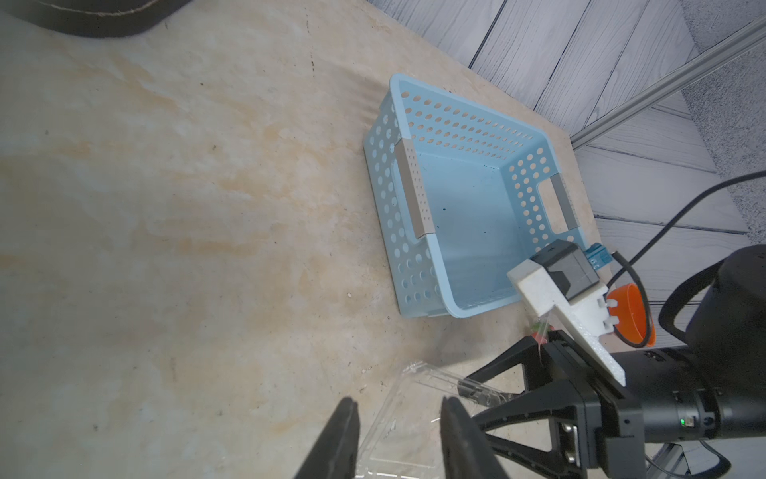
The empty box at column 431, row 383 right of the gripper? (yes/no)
yes

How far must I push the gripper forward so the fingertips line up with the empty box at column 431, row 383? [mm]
119 mm in the pointing direction.

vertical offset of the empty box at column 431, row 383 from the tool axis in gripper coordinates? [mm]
Go 145 mm down.

